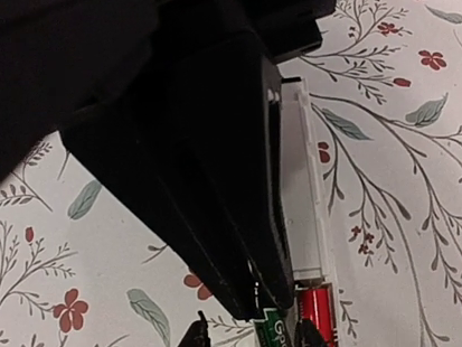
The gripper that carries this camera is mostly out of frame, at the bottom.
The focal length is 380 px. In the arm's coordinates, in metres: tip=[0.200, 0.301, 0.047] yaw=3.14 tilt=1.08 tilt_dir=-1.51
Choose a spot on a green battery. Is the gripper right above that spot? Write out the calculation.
Green battery: at (274, 341)
Spot straight below the gripper: (257, 340)
Gap right in the image ≈ 0.006 m
Gap up in the image ≈ -0.001 m
Image right, in the arm's axes = (cos(yaw), sin(yaw)) = (cos(3.14), sin(3.14)) = (-1.000, 0.002)
Image up, in the arm's axes = (-sin(yaw), cos(yaw)) = (-0.002, -1.000)
Move = gap right × image right + gap up × image up = 0.006 × (-1.000, 0.002) + (-0.001) × (-0.002, -1.000) = (-0.006, 0.001) m
Goal = tip + move = (0.200, 0.301) + (-0.006, 0.001) = (0.194, 0.302) m
Length of the move = √((-0.006)² + 0.001²) = 0.006 m
Lined up (within 0.02 m)? 0.006 < 0.02, so yes
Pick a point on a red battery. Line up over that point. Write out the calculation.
Red battery: at (314, 300)
Spot straight below the gripper: (257, 340)
Gap right in the image ≈ 0.019 m
Gap up in the image ≈ 0.013 m
Image right, in the arm's axes = (cos(yaw), sin(yaw)) = (cos(3.14), sin(3.14)) = (-1.000, 0.002)
Image up, in the arm's axes = (-sin(yaw), cos(yaw)) = (-0.002, -1.000)
Move = gap right × image right + gap up × image up = 0.019 × (-1.000, 0.002) + 0.013 × (-0.002, -1.000) = (-0.019, -0.013) m
Goal = tip + move = (0.200, 0.301) + (-0.019, -0.013) = (0.181, 0.288) m
Length of the move = √((-0.019)² + (-0.013)²) = 0.023 m
Lined up to begin with (within 0.02 m)? 0.023 ≥ 0.02, so no
